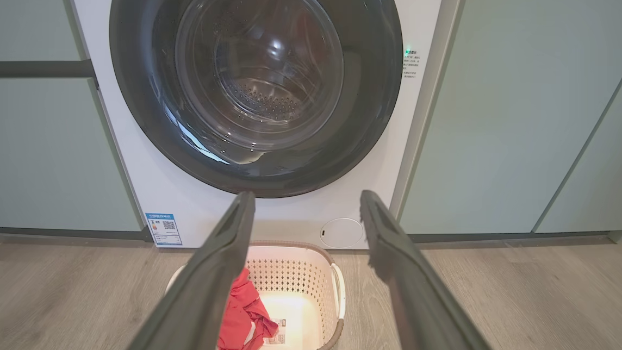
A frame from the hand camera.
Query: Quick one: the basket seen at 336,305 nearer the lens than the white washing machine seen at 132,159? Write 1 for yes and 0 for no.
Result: 1
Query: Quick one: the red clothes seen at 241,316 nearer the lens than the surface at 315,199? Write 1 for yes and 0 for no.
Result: 1
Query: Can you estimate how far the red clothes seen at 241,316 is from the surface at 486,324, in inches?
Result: 21.5 inches.
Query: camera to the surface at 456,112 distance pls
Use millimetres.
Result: 536 millimetres.
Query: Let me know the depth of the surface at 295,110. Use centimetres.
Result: 52.7 centimetres.
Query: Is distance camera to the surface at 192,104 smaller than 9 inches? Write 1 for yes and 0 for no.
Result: 0
